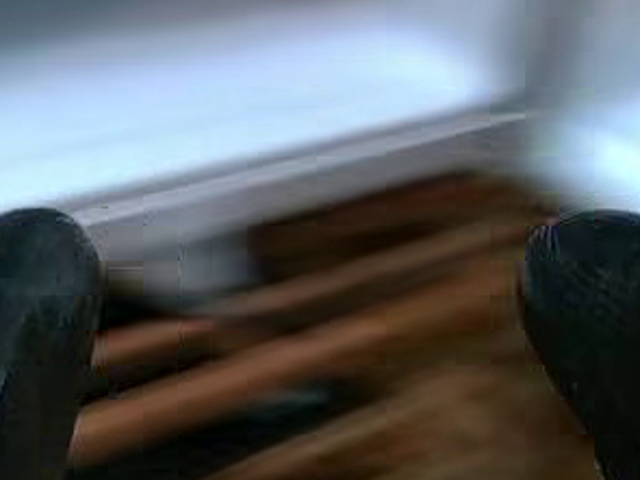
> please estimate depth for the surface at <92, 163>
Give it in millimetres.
343 mm
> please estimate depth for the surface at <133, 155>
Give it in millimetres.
354 mm
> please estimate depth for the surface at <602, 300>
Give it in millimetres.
87 mm
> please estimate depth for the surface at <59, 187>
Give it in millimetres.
326 mm
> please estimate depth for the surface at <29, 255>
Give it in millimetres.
85 mm
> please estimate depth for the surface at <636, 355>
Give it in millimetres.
80 mm
